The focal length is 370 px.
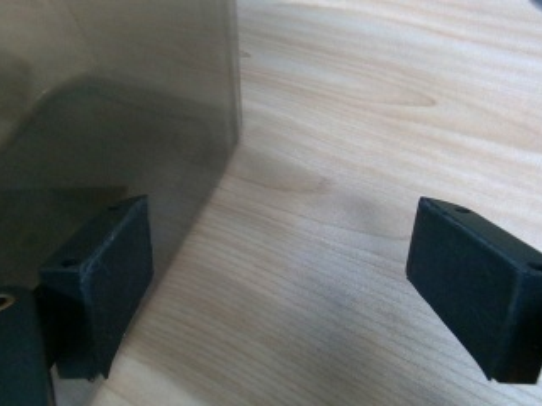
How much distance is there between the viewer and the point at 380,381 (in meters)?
0.12

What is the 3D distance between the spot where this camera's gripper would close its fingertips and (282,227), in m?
0.04

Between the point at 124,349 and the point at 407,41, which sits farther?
the point at 407,41

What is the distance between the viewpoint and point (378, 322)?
12.7cm

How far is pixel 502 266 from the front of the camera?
2.84 inches

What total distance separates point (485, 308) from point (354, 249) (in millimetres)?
66

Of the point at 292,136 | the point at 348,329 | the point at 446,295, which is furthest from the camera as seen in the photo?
the point at 292,136

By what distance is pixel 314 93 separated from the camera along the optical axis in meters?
0.18

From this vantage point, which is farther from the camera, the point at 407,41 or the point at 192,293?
the point at 407,41

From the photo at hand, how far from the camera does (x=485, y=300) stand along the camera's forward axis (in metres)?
0.08

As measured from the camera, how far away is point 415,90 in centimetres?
17.8

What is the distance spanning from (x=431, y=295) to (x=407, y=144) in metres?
0.09

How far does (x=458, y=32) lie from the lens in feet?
0.64

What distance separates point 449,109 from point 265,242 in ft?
0.34

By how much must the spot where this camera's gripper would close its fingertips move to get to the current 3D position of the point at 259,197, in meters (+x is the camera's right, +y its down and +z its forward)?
(-0.005, -0.009, 0.044)

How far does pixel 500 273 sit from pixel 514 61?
0.15 m

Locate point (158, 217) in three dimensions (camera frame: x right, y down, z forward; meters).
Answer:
(-0.049, 0.006, 0.156)

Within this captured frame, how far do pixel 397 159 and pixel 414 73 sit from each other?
53mm

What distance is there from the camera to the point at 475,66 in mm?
183

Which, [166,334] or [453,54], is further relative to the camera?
[453,54]

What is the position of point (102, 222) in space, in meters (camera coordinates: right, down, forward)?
(-0.039, 0.004, 0.082)

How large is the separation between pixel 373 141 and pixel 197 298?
100 millimetres

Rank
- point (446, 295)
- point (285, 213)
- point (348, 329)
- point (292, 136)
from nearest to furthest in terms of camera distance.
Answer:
point (446, 295)
point (348, 329)
point (285, 213)
point (292, 136)

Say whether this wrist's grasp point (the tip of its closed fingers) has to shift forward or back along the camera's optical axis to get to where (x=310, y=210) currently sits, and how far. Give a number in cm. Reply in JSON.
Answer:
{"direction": "forward", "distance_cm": 3.8}

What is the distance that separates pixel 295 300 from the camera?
0.437 feet

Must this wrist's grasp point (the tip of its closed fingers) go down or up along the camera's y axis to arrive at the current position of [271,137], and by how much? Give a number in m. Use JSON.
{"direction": "up", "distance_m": 0.037}

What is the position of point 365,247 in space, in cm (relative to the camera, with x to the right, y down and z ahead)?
(3.5, 1.7, 14.1)
